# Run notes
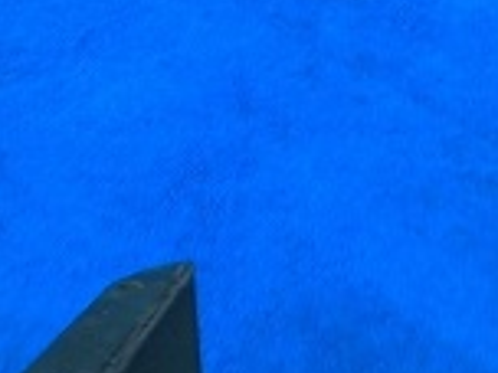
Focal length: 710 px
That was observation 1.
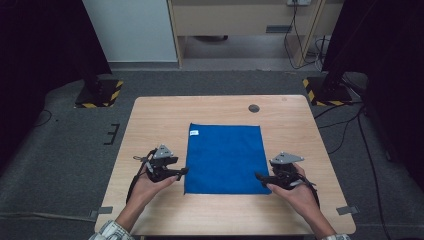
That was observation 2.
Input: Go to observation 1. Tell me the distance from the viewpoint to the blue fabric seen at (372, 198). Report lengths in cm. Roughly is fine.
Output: 18
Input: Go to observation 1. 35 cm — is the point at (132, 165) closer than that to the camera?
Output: yes
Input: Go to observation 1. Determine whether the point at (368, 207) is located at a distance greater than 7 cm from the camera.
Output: yes
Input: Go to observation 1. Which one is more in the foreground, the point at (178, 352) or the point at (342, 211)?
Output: point at (178, 352)
